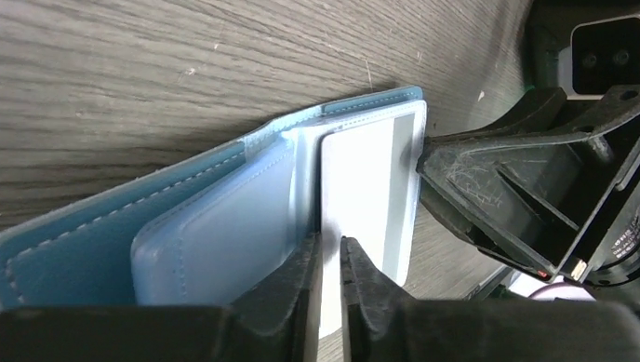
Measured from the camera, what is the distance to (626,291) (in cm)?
22.3

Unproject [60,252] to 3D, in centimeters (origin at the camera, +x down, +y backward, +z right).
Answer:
(1.5, -8.2, -5.3)

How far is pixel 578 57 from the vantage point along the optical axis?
23.9cm

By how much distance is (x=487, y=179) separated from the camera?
0.552ft

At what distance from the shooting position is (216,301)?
113 millimetres

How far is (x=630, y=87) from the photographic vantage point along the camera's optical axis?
0.186 meters

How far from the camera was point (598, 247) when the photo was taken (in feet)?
0.574

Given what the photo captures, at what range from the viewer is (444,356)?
0.101ft

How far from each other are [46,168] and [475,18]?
8.86 inches

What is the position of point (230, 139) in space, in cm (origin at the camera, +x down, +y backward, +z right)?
(-1.2, -11.3, -2.5)

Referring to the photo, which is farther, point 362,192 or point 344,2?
point 362,192

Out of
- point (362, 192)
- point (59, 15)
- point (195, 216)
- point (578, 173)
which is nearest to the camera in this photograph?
point (59, 15)

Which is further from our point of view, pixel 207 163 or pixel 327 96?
pixel 327 96

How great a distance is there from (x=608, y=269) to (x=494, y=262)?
29.5cm

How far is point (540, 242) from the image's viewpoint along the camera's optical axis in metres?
0.179

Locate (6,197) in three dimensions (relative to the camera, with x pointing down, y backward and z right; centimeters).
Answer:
(0.3, -7.5, -5.8)

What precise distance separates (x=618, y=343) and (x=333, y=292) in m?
0.142

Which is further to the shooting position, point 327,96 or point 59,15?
point 327,96

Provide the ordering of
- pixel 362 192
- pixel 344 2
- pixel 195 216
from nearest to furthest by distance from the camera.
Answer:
pixel 195 216 < pixel 344 2 < pixel 362 192

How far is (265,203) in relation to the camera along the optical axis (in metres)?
0.120

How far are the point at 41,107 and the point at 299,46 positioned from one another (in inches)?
2.81

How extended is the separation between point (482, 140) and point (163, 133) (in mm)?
126
